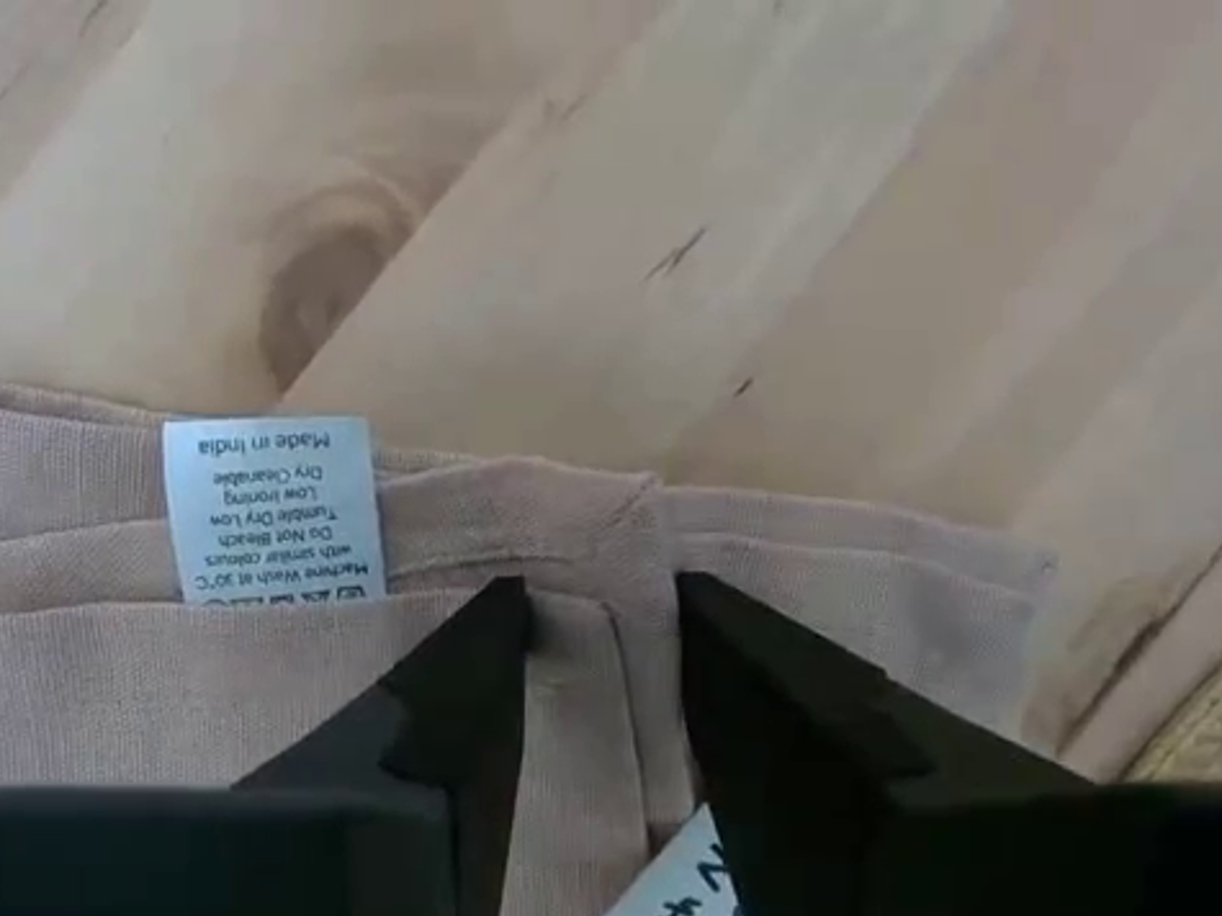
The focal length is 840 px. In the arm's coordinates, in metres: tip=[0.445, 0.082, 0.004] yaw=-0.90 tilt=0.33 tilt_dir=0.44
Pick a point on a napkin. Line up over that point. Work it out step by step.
Napkin: at (600, 598)
Going straight down, the gripper lands at: (600, 616)
Gap right in the picture ≈ 0.000 m
Gap up in the picture ≈ 0.003 m
Picture right, in the arm's axes = (cos(yaw), sin(yaw)) = (cos(-0.90), sin(-0.90)) = (0.622, -0.783)
Picture up, in the arm's axes = (-sin(yaw), cos(yaw)) = (0.783, 0.622)
Move = gap right × picture right + gap up × picture up = 0.000 × (0.622, -0.783) + 0.003 × (0.783, 0.622) = (0.002, 0.002) m
Goal = tip + move = (0.445, 0.082) + (0.002, 0.002) = (0.447, 0.084) m
Distance to move = √(0.002² + 0.002²) = 0.003 m
Lined up to begin with (within 0.02 m)? 0.003 < 0.02, so yes
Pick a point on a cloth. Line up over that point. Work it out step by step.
Cloth: at (81, 641)
Going straight down, the gripper lands at: (600, 616)
Gap right in the picture ≈ -0.069 m
Gap up in the picture ≈ -0.003 m
Picture right, in the arm's axes = (cos(yaw), sin(yaw)) = (cos(-0.90), sin(-0.90)) = (0.622, -0.783)
Picture up, in the arm's axes = (-sin(yaw), cos(yaw)) = (0.783, 0.622)
Move = gap right × picture right + gap up × picture up = -0.069 × (0.622, -0.783) + (-0.003) × (0.783, 0.622) = (-0.045, 0.052) m
Goal = tip + move = (0.445, 0.082) + (-0.045, 0.052) = (0.400, 0.134) m
Distance to move = √((-0.045)² + 0.052²) = 0.069 m
Lined up to begin with (within 0.02 m)? 0.069 ≥ 0.02, so no
